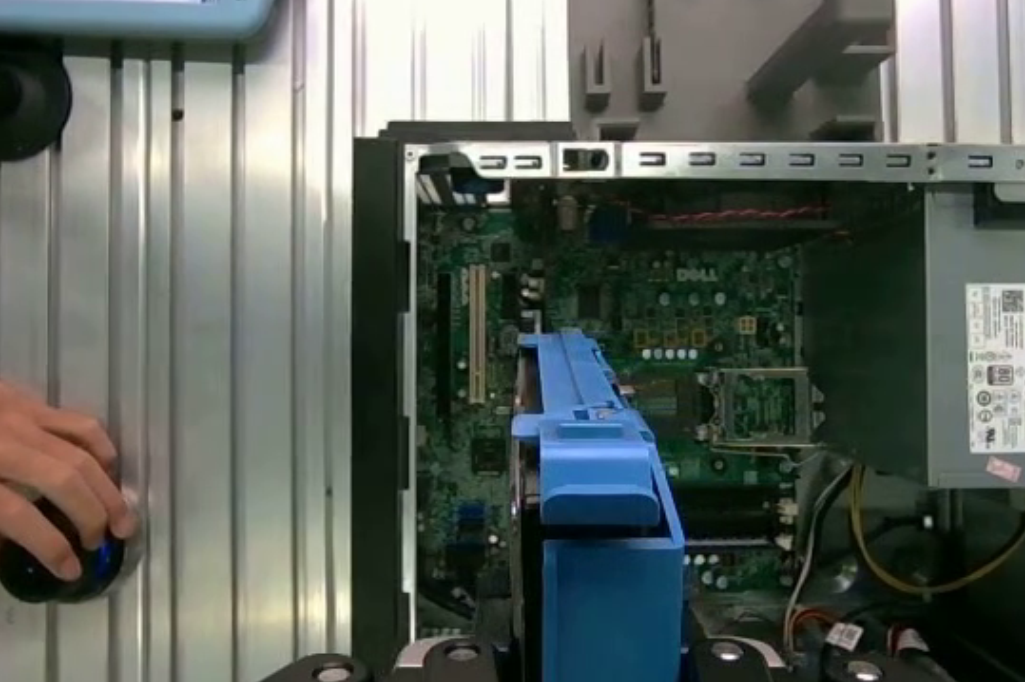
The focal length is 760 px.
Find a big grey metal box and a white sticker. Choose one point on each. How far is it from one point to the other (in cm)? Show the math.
Big grey metal box: at (947, 322), depth ~ 34.4 cm
White sticker: at (1012, 318), depth ~ 34.4 cm
Difference across the image ~ 3.0 cm
Depth difference = 34.4 - 34.4 = 0.0 cm
Total distance = sqrt(difference across the image**2 + depth difference**2) = sqrt(3.0**2 + 0.0**2) = 3.0 cm
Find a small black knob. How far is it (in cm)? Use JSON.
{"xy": [23, 574], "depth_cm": 43.5}
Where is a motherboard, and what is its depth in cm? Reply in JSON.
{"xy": [695, 331], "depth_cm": 47.6}
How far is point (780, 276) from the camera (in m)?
0.484
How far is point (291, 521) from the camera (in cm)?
49.3
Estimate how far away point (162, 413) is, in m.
0.492
